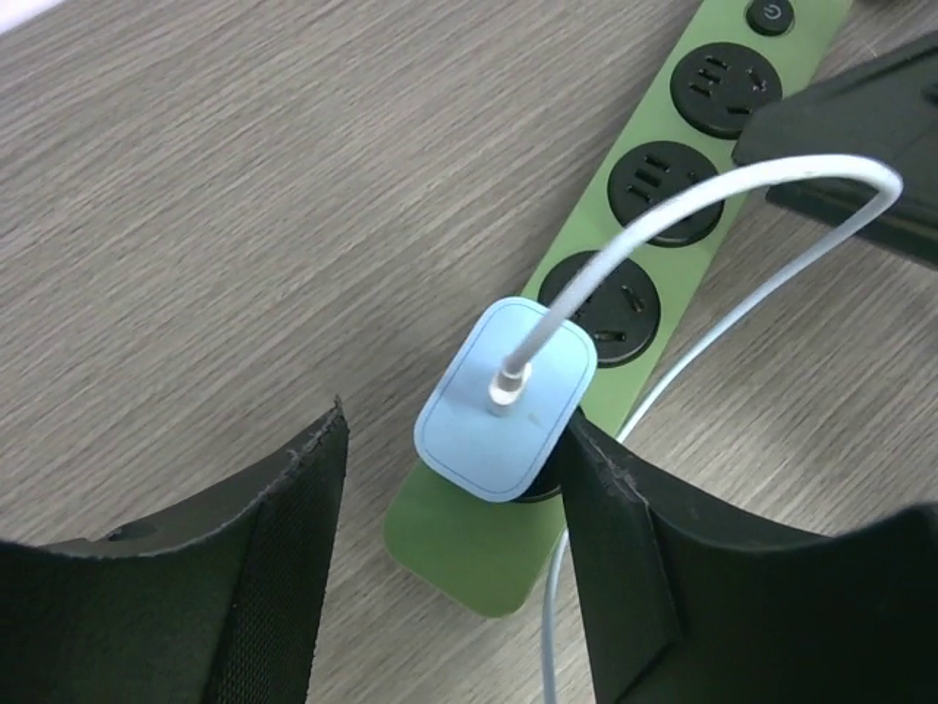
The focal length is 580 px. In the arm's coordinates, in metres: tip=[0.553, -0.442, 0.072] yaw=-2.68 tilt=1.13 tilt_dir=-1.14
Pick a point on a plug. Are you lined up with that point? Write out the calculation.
Plug: pixel (484, 451)
Spot straight below the gripper: (457, 425)
Gap right in the image ≈ 0.004 m
Gap up in the image ≈ -0.009 m
Image right, in the arm's axes = (cos(yaw), sin(yaw)) = (cos(-2.68), sin(-2.68)) = (-0.895, -0.445)
Image up, in the arm's axes = (-sin(yaw), cos(yaw)) = (0.445, -0.895)
Move = gap right × image right + gap up × image up = 0.004 × (-0.895, -0.445) + (-0.009) × (0.445, -0.895) = (-0.008, 0.006) m
Target = tip + move = (0.553, -0.442) + (-0.008, 0.006) = (0.545, -0.436) m
Distance to move = √((-0.008)² + 0.006²) = 0.010 m
Lined up (within 0.02 m)? 0.010 < 0.02, so yes
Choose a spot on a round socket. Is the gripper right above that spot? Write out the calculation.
Round socket: pixel (724, 79)
Spot straight below the gripper: (457, 425)
Gap right in the image ≈ 0.088 m
Gap up in the image ≈ 0.114 m
Image right, in the arm's axes = (cos(yaw), sin(yaw)) = (cos(-2.68), sin(-2.68)) = (-0.895, -0.445)
Image up, in the arm's axes = (-sin(yaw), cos(yaw)) = (0.445, -0.895)
Move = gap right × image right + gap up × image up = 0.088 × (-0.895, -0.445) + 0.114 × (0.445, -0.895) = (-0.028, -0.141) m
Target = tip + move = (0.553, -0.442) + (-0.028, -0.141) = (0.525, -0.583) m
Distance to move = √((-0.028)² + (-0.141)²) = 0.144 m
Lined up (within 0.02 m)? 0.144 ≥ 0.02, so no
